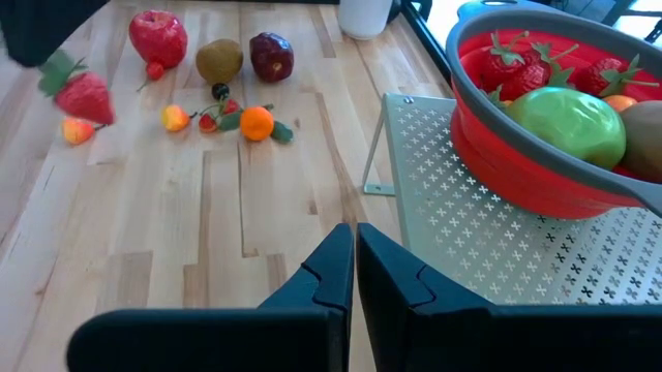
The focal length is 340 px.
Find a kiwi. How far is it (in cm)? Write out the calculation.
Position in the image: (220, 60)
Edge pixels: (196, 68), (242, 56)
Apparent size = sqrt((242 - 196)^2 + (68 - 56)^2) = 48 px
Actual size ≈ 6.8 cm
Distance from the camera = focal length * actual size / apparent size = 340 * 6.8 / 48 = 48.2 cm
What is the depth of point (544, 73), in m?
0.262
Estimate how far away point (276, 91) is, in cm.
51.5
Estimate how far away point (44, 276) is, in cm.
31.2
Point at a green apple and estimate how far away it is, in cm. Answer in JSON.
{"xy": [564, 123], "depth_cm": 20.7}
